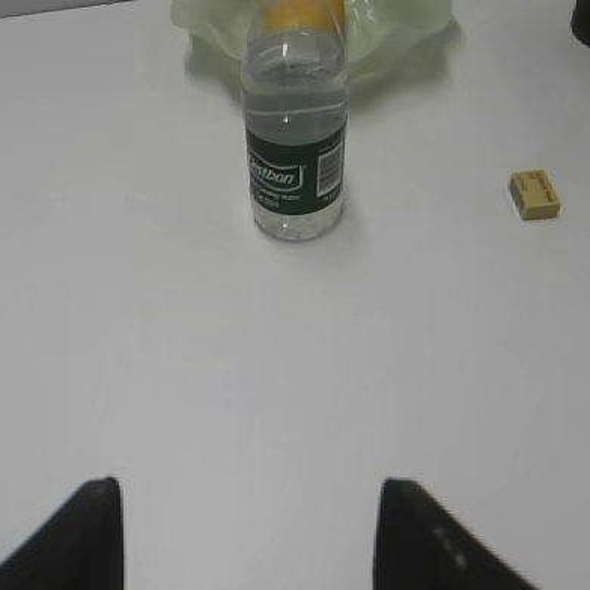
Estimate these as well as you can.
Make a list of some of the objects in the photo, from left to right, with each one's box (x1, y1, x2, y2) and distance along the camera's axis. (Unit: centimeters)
- clear plastic bottle: [241, 0, 348, 241], 37.9 cm
- small yellow block: [509, 170, 561, 220], 46.0 cm

